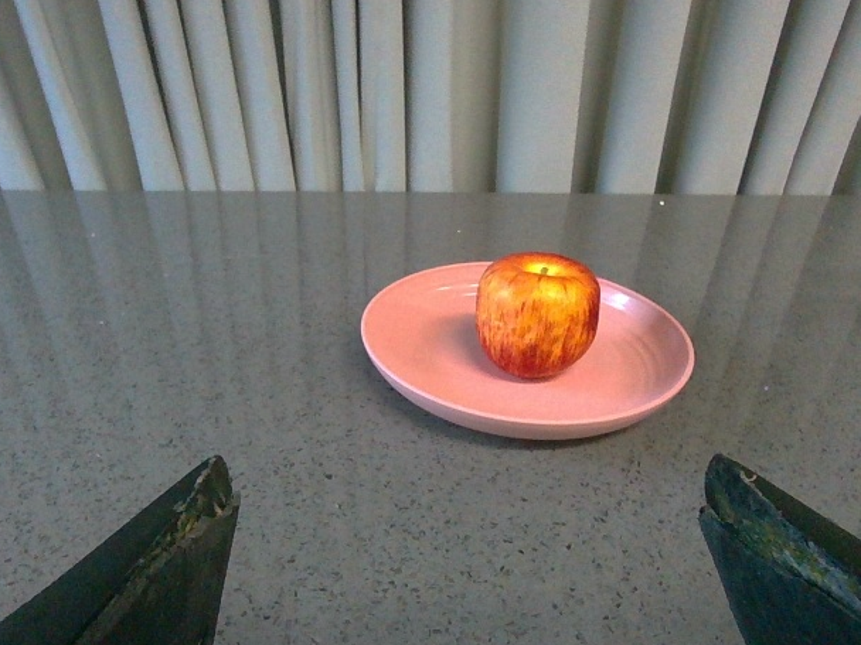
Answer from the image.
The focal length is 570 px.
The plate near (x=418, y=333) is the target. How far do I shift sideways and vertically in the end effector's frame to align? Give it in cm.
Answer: left by 0.1 and down by 11.0
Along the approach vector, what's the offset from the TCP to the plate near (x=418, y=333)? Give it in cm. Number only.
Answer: 24.9
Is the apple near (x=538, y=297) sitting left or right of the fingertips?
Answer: right
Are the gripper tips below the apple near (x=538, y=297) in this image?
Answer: yes
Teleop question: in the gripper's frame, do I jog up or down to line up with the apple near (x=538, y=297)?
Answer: down
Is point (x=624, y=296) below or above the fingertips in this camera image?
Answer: above
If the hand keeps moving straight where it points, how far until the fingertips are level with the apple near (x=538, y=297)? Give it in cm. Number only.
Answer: 18.7
